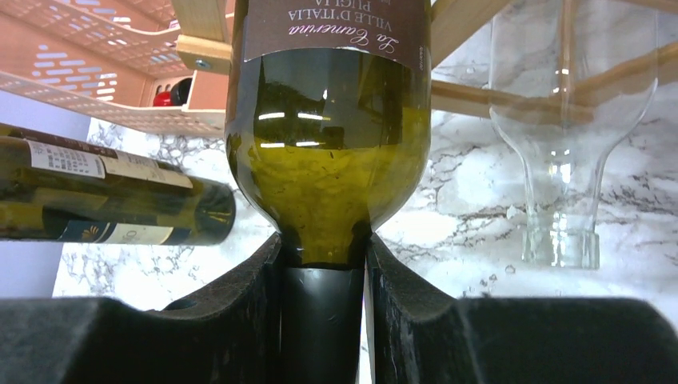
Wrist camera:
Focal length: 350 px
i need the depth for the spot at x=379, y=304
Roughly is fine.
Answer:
about 0.09 meters
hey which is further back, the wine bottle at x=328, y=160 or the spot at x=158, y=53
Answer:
the spot at x=158, y=53
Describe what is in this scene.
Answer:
A dark green bottle with a brown label is upside down in the center, with its neck between the black gripper fingers. Another dark bottle lies on its side on the left, and a clear glass bottle-shaped item is upside down on the right near some wooden bars. Behind them are a pink plastic basket and a white surface with dark marbled veins.
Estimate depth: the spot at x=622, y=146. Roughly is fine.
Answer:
about 0.20 meters
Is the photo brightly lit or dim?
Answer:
Brightly lit.
